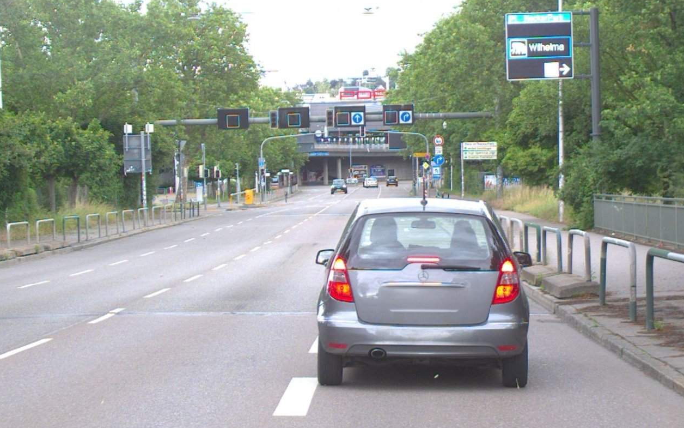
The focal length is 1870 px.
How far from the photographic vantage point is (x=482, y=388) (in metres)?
15.3

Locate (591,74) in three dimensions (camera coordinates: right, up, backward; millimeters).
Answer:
(8980, 4963, -67311)

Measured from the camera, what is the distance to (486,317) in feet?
47.1

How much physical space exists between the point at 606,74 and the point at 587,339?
51189 millimetres

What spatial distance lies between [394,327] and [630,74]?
186 feet

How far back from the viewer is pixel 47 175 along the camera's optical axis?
7105 cm

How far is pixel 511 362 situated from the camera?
47.6ft

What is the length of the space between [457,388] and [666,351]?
11.0 feet

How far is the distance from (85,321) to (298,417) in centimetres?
1134

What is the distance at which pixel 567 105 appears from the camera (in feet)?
240

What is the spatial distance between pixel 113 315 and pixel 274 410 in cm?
1194

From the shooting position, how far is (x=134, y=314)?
2532 centimetres

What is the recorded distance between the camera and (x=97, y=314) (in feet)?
83.5

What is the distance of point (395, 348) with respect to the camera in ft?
47.0

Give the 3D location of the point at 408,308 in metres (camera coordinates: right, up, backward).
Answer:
(0.51, -0.73, -14.48)

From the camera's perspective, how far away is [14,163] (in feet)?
229

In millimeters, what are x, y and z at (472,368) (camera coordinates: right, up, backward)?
(1024, -1197, -14595)
